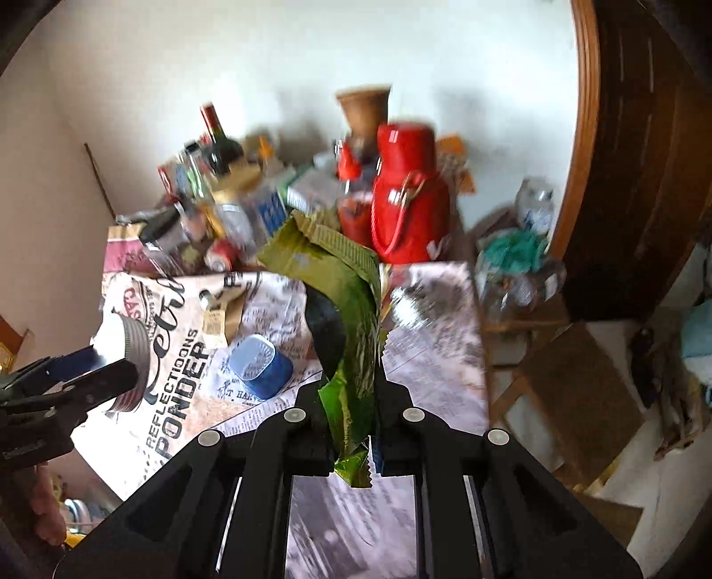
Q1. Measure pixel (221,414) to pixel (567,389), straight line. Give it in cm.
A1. 62.0 cm

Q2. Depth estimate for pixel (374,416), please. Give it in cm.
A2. 8.5 cm

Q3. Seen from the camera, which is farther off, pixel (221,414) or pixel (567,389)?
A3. pixel (567,389)

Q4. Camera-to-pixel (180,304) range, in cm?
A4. 40.0 cm

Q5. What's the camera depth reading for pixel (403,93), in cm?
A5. 45.7 cm

